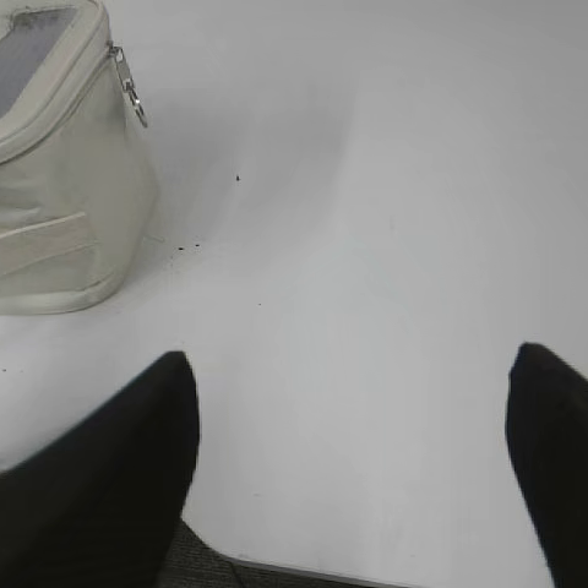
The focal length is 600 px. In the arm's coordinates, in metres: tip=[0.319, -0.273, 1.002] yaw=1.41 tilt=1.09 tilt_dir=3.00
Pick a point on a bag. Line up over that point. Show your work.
Bag: pixel (39, 170)
Where the gripper would land: below the image
Gap right in the image ≈ -0.156 m
Gap up in the image ≈ 0.172 m
Image right, in the arm's axes = (cos(yaw), sin(yaw)) = (cos(1.41), sin(1.41)) = (0.160, 0.987)
Image up, in the arm's axes = (-sin(yaw), cos(yaw)) = (-0.987, 0.160)
Move = gap right × image right + gap up × image up = -0.156 × (0.160, 0.987) + 0.172 × (-0.987, 0.160) = (-0.195, -0.126) m
New position = tip + move = (0.319, -0.273) + (-0.195, -0.126) = (0.124, -0.399) m
Length of the move = √((-0.195)² + (-0.126)²) = 0.232 m
Already lined up (within 0.02 m)? 0.232 ≥ 0.02, so no
